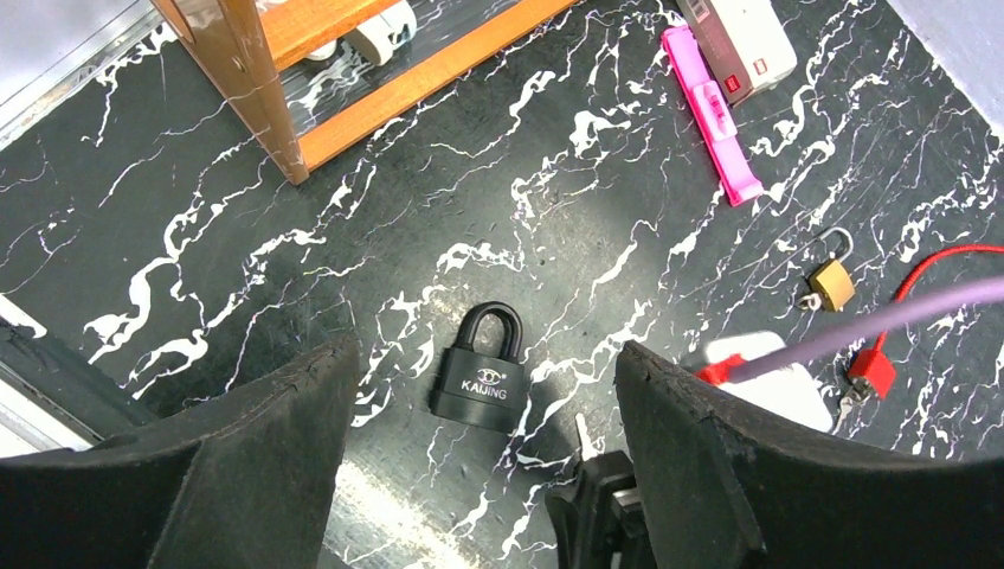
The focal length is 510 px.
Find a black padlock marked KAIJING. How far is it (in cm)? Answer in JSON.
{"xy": [481, 376], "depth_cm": 34.4}
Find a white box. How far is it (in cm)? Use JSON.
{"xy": [744, 36], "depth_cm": 41.5}
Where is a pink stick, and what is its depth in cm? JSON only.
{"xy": [715, 112], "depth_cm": 42.6}
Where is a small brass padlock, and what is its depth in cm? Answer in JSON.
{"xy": [831, 282], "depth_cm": 44.5}
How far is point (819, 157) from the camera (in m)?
0.469
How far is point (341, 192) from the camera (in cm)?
35.7
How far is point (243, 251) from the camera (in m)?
0.337
